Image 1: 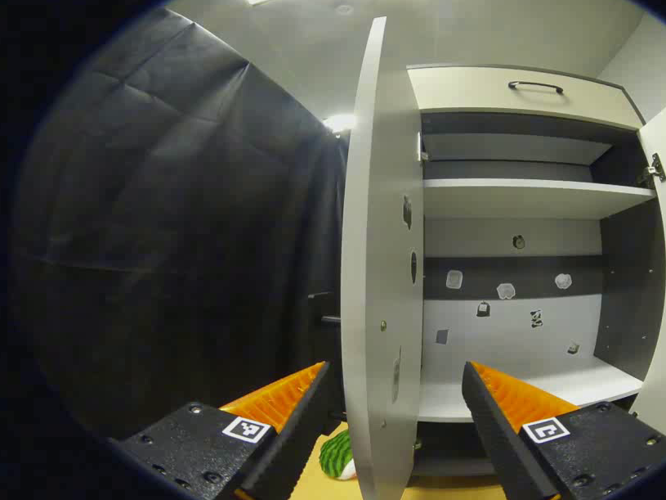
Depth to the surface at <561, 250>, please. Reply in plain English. The surface at <561, 250> is at a depth of 46.7 centimetres.
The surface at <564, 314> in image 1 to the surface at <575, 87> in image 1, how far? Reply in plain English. The vector from the surface at <564, 314> in image 1 to the surface at <575, 87> in image 1 has a length of 63.1 centimetres.
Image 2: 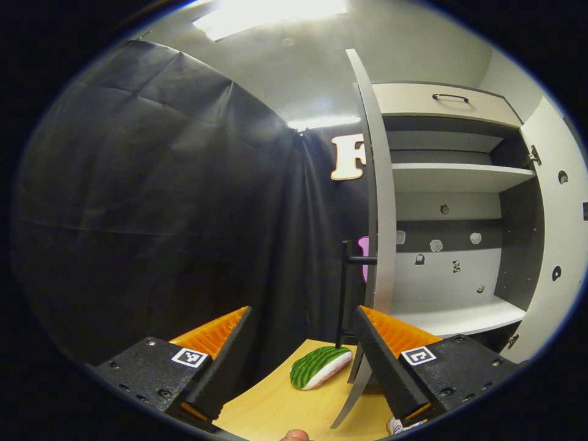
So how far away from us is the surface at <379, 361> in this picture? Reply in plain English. The depth of the surface at <379, 361> is 6.7 centimetres.
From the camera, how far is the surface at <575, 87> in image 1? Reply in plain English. Relative to the camera, the surface at <575, 87> in image 1 sits at a depth of 26.8 centimetres.
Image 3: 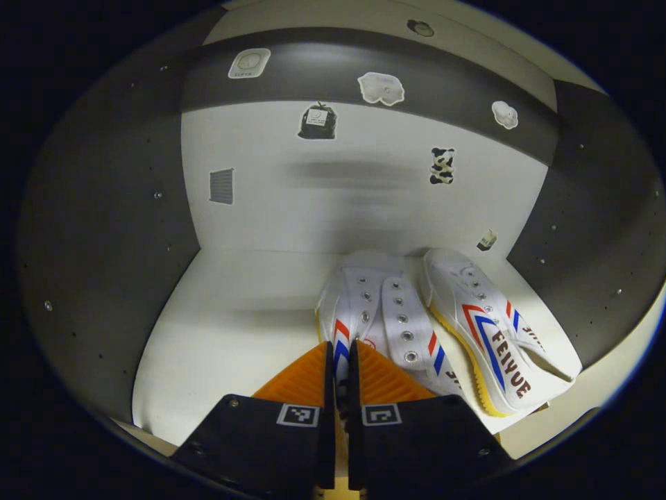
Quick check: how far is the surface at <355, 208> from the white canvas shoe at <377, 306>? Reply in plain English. The distance separating the surface at <355, 208> and the white canvas shoe at <377, 306> is roughly 11.9 centimetres.
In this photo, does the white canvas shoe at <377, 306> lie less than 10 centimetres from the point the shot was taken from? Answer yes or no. No
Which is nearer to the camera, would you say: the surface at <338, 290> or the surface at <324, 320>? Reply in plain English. In the depth comparison of the surface at <338, 290> and the surface at <324, 320>, the closer one is the surface at <324, 320>.
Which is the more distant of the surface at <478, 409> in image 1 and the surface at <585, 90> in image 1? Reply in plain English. In terms of distance to the camera, between the surface at <478, 409> in image 1 and the surface at <585, 90> in image 1 the larger belongs to the surface at <585, 90> in image 1.
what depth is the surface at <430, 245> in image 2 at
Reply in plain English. Relative to the camera, the surface at <430, 245> in image 2 sits at a depth of 51.7 centimetres.
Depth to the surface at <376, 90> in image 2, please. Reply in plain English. The scene depth at the surface at <376, 90> in image 2 is 35.5 centimetres.
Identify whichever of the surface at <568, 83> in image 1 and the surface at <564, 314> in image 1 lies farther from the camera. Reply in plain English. Of the surface at <568, 83> in image 1 and the surface at <564, 314> in image 1, the more remote from the camera is the surface at <564, 314> in image 1.
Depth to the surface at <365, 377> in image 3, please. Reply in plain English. Seen from the camera, the surface at <365, 377> in image 3 lies at a depth of 9.7 centimetres.
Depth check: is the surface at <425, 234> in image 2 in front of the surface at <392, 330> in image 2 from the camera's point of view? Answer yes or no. No
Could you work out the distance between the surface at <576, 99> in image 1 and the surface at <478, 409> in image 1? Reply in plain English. As the crow flies, the surface at <576, 99> in image 1 to the surface at <478, 409> in image 1 is 62.9 centimetres.
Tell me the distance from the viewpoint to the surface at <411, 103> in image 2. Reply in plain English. From the lens, the surface at <411, 103> in image 2 is about 32.6 centimetres away.
